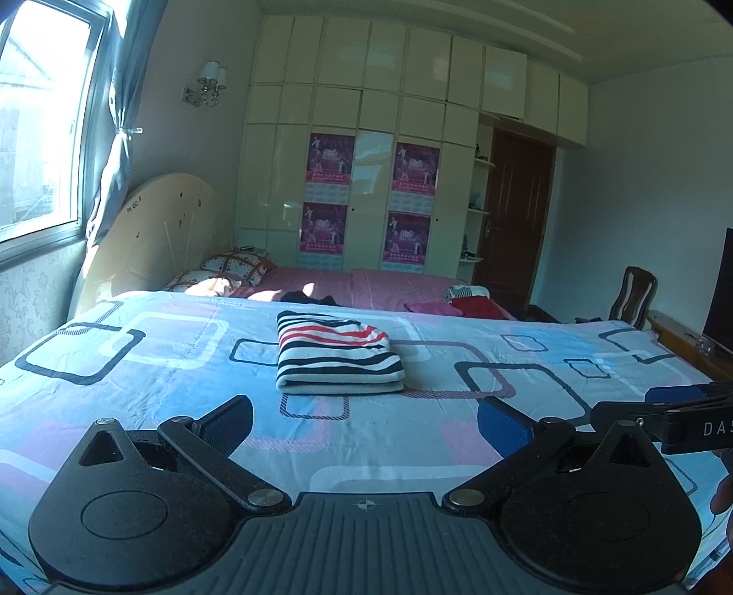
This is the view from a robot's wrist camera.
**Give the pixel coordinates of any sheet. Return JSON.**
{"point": [138, 365]}

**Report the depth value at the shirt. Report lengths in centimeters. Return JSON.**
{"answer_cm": 61.5}

